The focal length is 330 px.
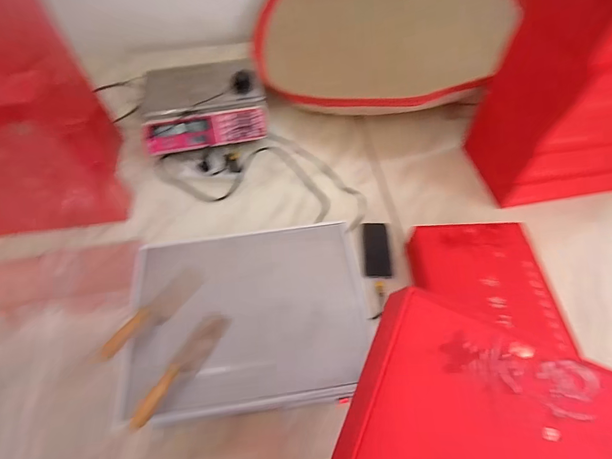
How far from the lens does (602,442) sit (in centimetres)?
30.5

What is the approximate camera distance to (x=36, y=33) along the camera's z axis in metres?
0.668

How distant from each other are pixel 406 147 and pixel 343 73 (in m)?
0.399

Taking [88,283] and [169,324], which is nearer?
[169,324]

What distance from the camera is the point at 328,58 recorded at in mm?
1129

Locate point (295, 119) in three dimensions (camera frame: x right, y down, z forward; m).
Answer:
(-0.032, -0.334, 0.988)

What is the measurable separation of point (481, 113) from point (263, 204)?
0.612m

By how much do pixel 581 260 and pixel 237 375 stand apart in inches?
31.88

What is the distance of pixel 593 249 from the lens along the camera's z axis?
78.0 centimetres

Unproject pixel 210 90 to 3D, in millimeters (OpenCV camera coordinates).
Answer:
(-307, -447, 1049)

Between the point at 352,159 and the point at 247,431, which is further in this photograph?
the point at 352,159

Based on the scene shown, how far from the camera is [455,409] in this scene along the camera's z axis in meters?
0.310

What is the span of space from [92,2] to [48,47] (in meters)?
0.607

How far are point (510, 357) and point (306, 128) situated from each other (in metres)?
0.819

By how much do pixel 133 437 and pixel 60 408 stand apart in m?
0.140

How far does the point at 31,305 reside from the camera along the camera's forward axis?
0.704 metres

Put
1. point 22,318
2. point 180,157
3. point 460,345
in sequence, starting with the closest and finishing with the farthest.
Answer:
point 460,345 < point 22,318 < point 180,157

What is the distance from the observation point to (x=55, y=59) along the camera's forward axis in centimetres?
72.0

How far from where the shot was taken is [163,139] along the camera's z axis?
897 millimetres

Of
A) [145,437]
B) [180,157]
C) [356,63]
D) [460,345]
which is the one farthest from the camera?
[356,63]

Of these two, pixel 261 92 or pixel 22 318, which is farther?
pixel 261 92

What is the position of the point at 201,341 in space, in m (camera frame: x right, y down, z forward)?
(-0.172, 0.182, 0.536)

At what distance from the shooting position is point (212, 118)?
923mm
